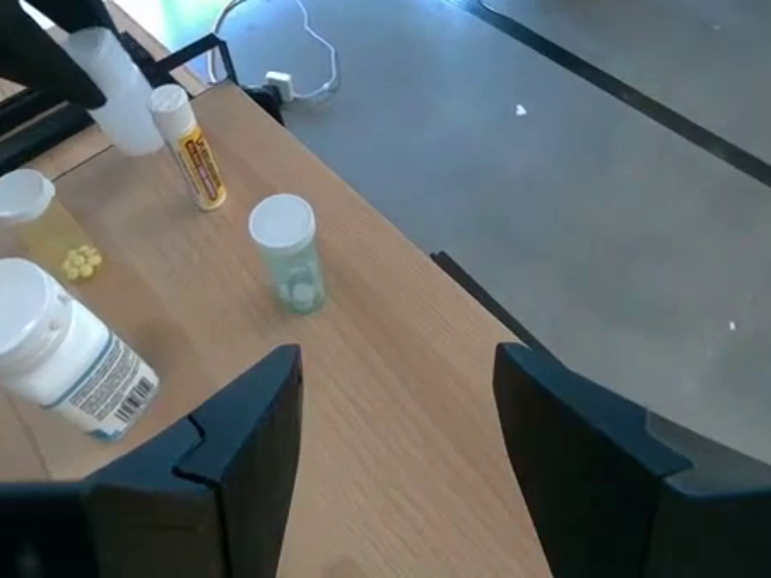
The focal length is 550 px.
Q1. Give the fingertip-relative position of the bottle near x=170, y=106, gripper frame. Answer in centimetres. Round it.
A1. Shift 9 cm to the left, 4 cm up and 16 cm forward.

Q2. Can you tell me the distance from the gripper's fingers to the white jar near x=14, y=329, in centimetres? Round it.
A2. The gap is 14 cm.

